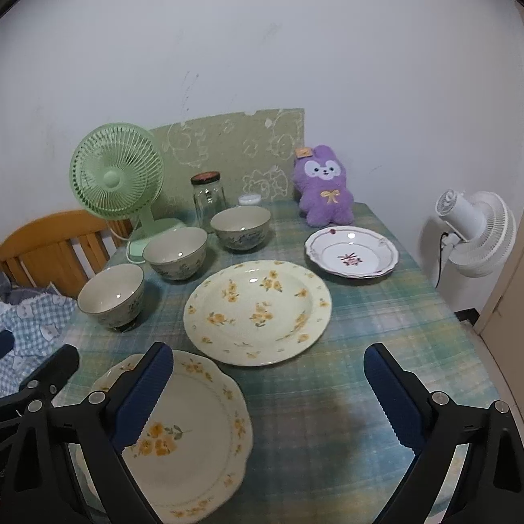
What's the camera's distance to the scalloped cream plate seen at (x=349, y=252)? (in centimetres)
Maybe 47.2 cm.
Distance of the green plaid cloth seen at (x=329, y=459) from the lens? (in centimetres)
Looks like 19.5 cm.
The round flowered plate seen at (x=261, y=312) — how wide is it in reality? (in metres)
0.201 m, roughly.
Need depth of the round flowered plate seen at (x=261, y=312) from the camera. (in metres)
Close to 0.364 m.
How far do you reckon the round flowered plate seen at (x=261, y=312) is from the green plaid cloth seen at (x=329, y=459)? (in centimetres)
22.6 cm or so.
